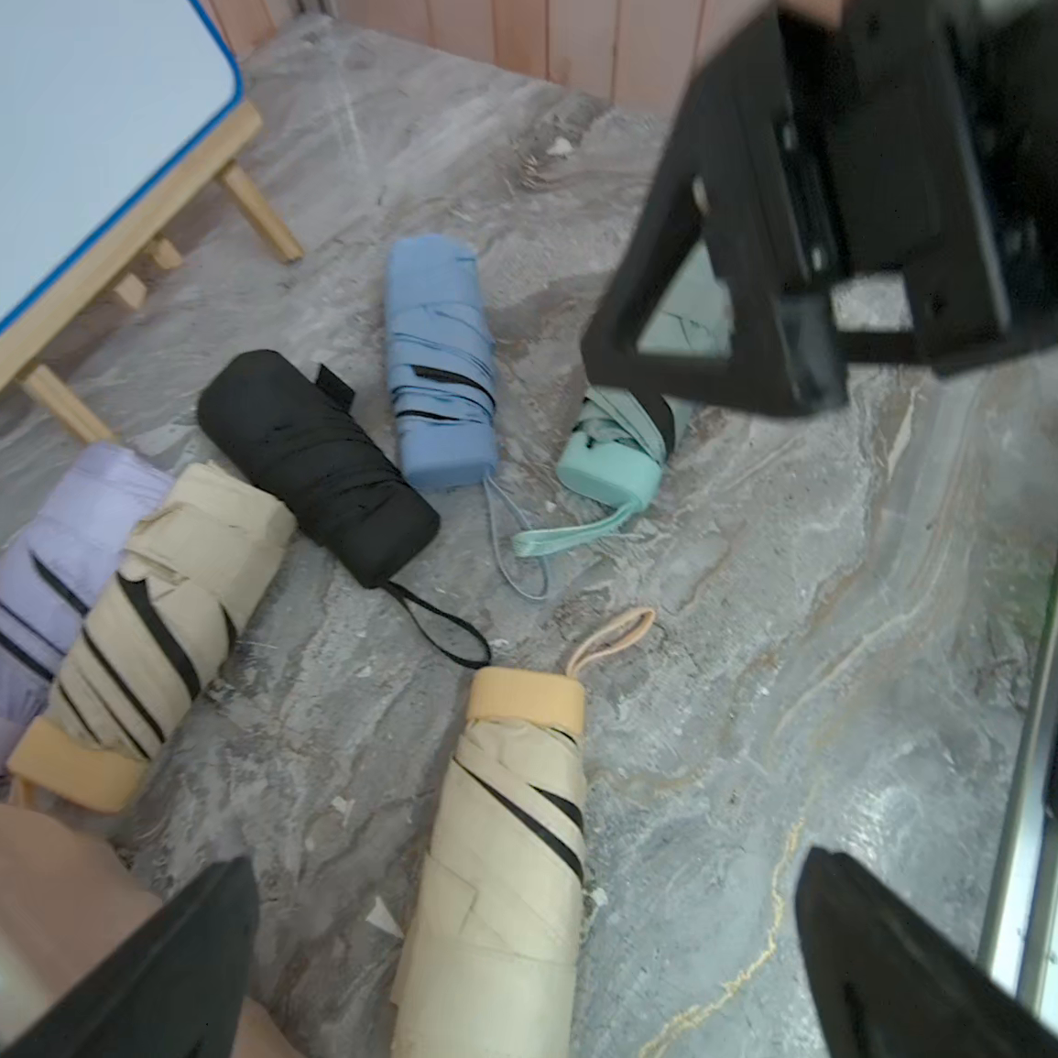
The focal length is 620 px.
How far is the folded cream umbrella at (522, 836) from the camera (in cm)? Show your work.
Actual span ≈ 6.0 cm
Endpoints: (436, 820), (586, 849)
Span in pixels = √((586 - 436)² + (849 - 820)²) = 153 px
Depth = focal length · actual span / span in pixels = 620 · 6.0 / 153 = 24.3 cm
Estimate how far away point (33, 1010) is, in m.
0.135
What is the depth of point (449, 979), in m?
0.218
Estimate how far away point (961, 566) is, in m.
0.323
